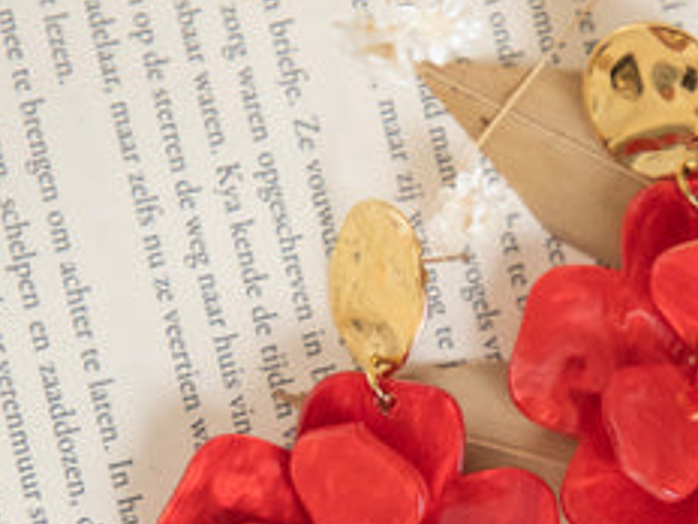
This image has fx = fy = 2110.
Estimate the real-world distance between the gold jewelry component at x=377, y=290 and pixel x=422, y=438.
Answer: ~0.7 inches
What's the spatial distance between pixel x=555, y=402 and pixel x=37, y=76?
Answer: Estimated: 2.9 inches.
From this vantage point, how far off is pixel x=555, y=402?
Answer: The camera is 9.5 inches from pixel x=555, y=402.
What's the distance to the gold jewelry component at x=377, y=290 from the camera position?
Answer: I'd say 9.6 inches.
